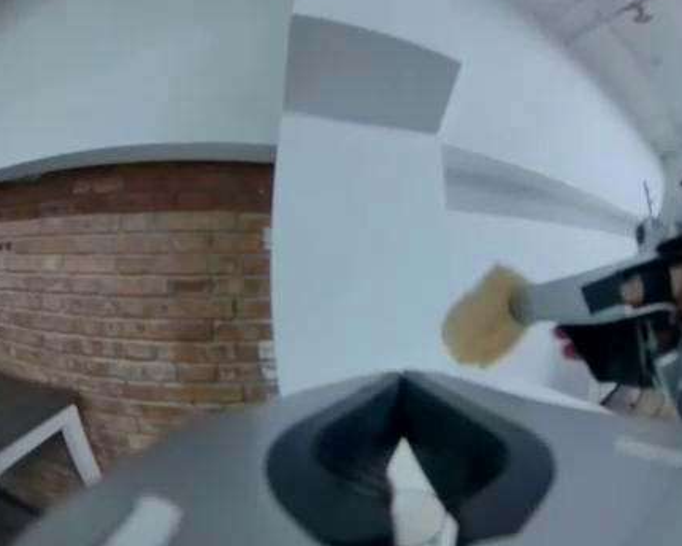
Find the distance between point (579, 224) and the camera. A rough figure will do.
About 36 inches
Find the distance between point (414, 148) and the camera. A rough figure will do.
About 21 inches
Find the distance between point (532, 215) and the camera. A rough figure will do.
About 33 inches
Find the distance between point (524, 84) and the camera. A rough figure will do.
About 26 inches
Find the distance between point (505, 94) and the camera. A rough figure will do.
About 25 inches
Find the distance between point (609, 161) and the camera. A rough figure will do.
About 32 inches
